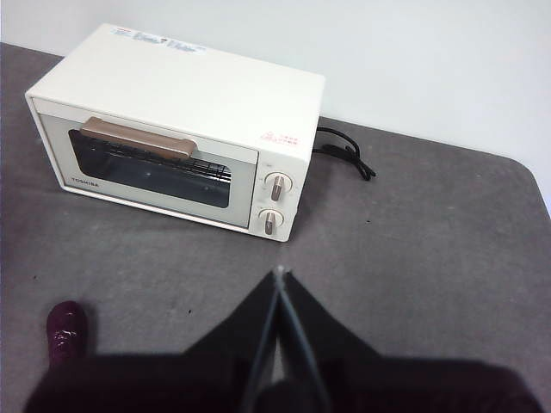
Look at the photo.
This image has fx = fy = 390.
Would you say the spot at pixel (305, 392) or the spot at pixel (276, 160) is farther from the camera?

spot at pixel (276, 160)

If I drew a straight line from the spot at pixel (405, 96) to the spot at pixel (501, 299), how long would it be in metres? Digits only.

0.460

Are the camera and the spot at pixel (293, 42) separated by more than 0.4 meters?

yes

So how far away from us is the spot at pixel (501, 299) in this picture in metres? Digits only.

0.645

I want the one farther from the camera, the spot at pixel (405, 96) or the spot at pixel (215, 139).

spot at pixel (405, 96)

Compute the norm of the vector from the spot at pixel (276, 160) to the spot at pixel (305, 392). In metres, please. Digits only.

0.412

Give the 3D distance separating the spot at pixel (293, 42) and the spot at pixel (215, 139). In metres, please. Digits only.

0.417

